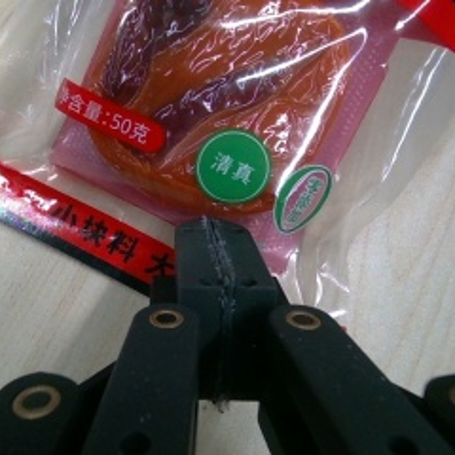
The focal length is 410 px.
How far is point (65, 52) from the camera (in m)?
0.131
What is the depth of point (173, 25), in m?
0.092
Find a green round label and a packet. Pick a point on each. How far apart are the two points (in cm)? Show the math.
Green round label: at (232, 165), depth: about 8.7 cm
Packet: at (243, 112), depth: about 8.8 cm
Gap in the image plane: about 1.2 cm
Depth gap = 8.8 - 8.7 = 0.1 cm
Distance = sqrt(gap in the image plane^2 + depth gap^2) = sqrt(1.2^2 + 0.1^2) = 1.2 cm
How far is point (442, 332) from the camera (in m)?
0.117
